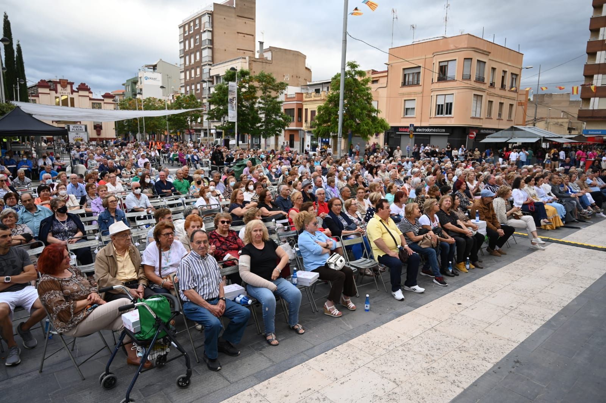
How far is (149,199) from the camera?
9250 mm

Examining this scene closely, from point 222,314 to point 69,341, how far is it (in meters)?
1.99

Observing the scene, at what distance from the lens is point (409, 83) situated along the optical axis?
35.9m

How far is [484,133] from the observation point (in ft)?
113

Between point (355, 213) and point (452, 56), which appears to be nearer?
point (355, 213)

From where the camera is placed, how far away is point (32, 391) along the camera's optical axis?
3.44 metres

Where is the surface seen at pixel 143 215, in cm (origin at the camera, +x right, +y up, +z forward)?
(-341, -30, 783)

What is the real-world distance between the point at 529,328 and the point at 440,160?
83.0ft

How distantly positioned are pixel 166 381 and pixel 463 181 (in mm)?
8348

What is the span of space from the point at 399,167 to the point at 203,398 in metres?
15.6

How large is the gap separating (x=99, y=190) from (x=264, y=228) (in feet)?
17.1

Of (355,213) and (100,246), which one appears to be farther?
(355,213)

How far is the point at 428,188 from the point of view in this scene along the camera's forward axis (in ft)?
32.8

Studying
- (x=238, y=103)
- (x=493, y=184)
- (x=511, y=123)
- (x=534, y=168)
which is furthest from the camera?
(x=511, y=123)

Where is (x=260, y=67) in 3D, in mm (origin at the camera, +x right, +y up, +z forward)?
(-6577, 20514, 56000)

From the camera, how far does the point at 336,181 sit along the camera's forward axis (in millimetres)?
11062

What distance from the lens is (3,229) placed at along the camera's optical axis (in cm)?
409

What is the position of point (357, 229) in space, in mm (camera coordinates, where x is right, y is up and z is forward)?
(978, -504, 6586)

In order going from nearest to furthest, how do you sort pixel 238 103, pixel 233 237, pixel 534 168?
pixel 233 237, pixel 534 168, pixel 238 103

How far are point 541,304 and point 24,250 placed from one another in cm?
709

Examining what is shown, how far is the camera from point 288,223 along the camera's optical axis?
7.54 metres

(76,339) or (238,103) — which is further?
(238,103)

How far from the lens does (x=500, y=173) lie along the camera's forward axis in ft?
44.4
